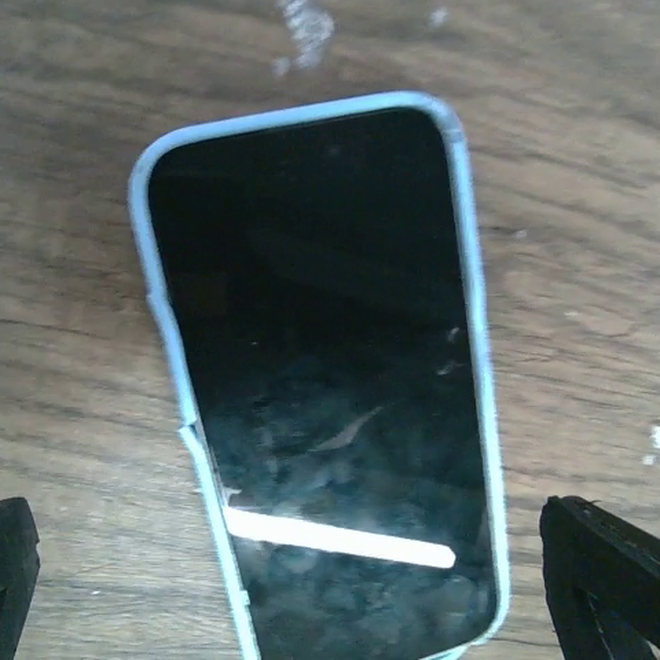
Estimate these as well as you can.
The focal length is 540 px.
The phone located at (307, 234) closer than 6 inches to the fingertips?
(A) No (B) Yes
B
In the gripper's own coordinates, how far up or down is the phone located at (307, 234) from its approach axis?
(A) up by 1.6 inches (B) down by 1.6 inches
A
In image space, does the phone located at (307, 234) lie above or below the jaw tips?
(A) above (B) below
A
